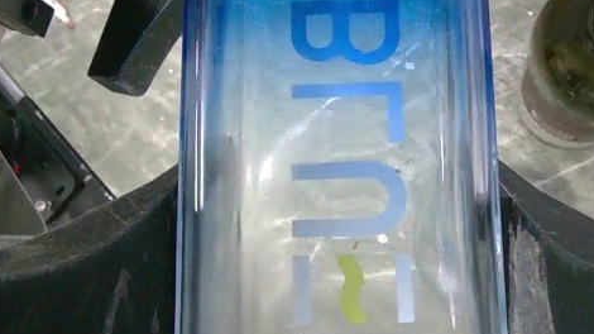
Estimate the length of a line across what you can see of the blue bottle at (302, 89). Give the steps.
Real span ≈ 6.2 cm
Opposite edges: (183, 89), (492, 89)
Apparent span = 492 − 183 = 309 px
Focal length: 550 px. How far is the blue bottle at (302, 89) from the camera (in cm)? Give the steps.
Distance from the camera = focal length × real span / apparent span = 550 × 6.2 / 309 = 11.0 cm
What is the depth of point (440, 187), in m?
0.106
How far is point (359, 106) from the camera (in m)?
0.108
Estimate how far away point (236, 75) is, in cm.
10.9
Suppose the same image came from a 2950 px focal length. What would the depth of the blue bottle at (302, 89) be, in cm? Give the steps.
Distance from the camera = focal length × real span / apparent span = 2950 × 6.2 / 309 = 59.2 cm
